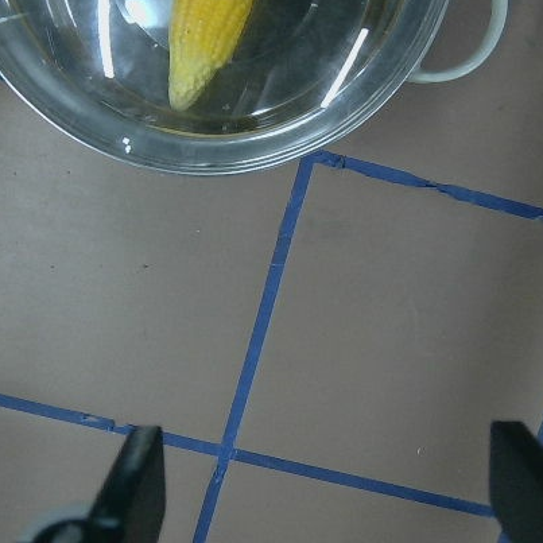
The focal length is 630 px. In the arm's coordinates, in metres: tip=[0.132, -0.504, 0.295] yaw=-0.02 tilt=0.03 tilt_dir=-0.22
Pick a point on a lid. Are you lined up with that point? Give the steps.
Lid: pixel (243, 74)
Going straight down, the gripper lands at: (283, 251)
Offset right in the image ≈ -0.023 m
Offset up in the image ≈ 0.122 m
Image right, in the arm's axes = (cos(yaw), sin(yaw)) = (cos(-0.02), sin(-0.02)) = (1.000, -0.020)
Image up, in the arm's axes = (-sin(yaw), cos(yaw)) = (0.020, 1.000)
Move = offset right · image right + offset up · image up = -0.023 · (1.000, -0.020) + 0.122 · (0.020, 1.000) = (-0.021, 0.122) m
Target = tip + move = (0.132, -0.504) + (-0.021, 0.122) = (0.111, -0.382) m
Length of the move = √((-0.021)² + 0.122²) = 0.124 m
Lined up (within 0.02 m)? 0.124 ≥ 0.02, so no
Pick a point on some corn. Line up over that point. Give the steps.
Corn: pixel (208, 18)
Going straight down, the gripper lands at: (283, 251)
Offset right in the image ≈ -0.040 m
Offset up in the image ≈ 0.145 m
Image right, in the arm's axes = (cos(yaw), sin(yaw)) = (cos(-0.02), sin(-0.02)) = (1.000, -0.020)
Image up, in the arm's axes = (-sin(yaw), cos(yaw)) = (0.020, 1.000)
Move = offset right · image right + offset up · image up = -0.040 · (1.000, -0.020) + 0.145 · (0.020, 1.000) = (-0.037, 0.146) m
Target = tip + move = (0.132, -0.504) + (-0.037, 0.146) = (0.095, -0.358) m
Length of the move = √((-0.037)² + 0.146²) = 0.151 m
Lined up before moving (within 0.02 m)? 0.151 ≥ 0.02, so no
